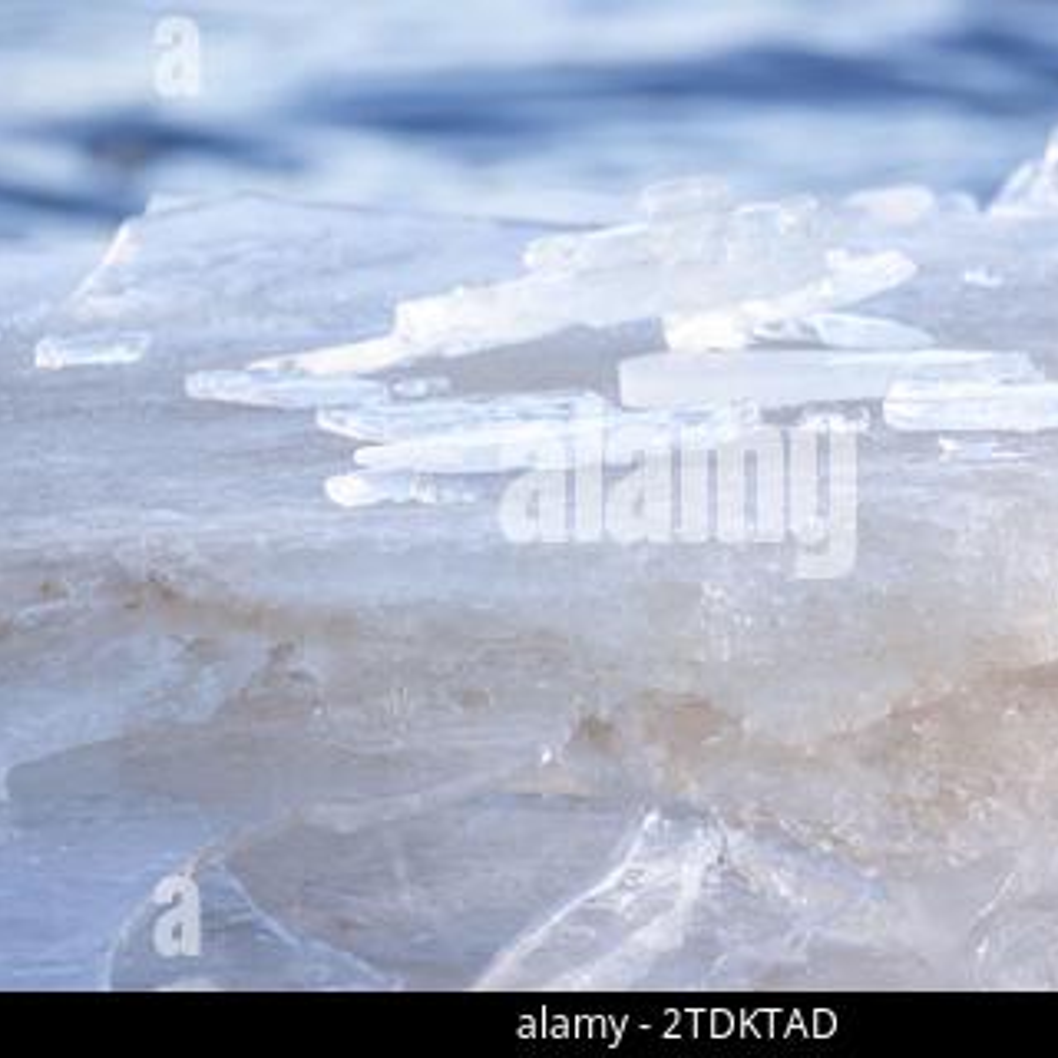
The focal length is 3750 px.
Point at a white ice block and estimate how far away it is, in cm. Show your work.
Position in the image: (805, 375)
Endpoints: (623, 381), (1033, 365)
Size in pixels = √((1033 − 623)² + (381 − 365)²) = 410 px
Actual size ≈ 14.5 cm
Depth = focal length × actual size / size in pixels = 3750 × 14.5 / 410 = 132.6 cm
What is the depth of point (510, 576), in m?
1.11
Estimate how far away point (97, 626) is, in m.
1.14
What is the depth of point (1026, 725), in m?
1.13
